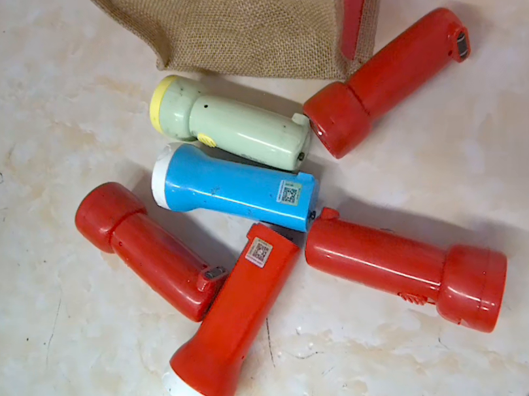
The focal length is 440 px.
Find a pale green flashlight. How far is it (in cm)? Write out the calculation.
Location: (189, 114)
Opposite edges: (151, 100), (307, 145)
Size in pixels = √((307 − 151)² + (145 − 100)²) = 162 px
True size ≈ 12.4 cm
Depth = focal length × true size / size in pixels = 440 × 12.4 / 162 = 33.7 cm
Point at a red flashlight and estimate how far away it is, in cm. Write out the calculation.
Location: (342, 112)
Opposite edges: (316, 135), (461, 21)
Size in pixels = √((461 − 316)² + (135 − 21)²) = 184 px
True size ≈ 12.1 cm
Depth = focal length × true size / size in pixels = 440 × 12.1 / 184 = 28.9 cm
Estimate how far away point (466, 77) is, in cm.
32.3
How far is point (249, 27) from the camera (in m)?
0.326
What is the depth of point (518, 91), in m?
0.311
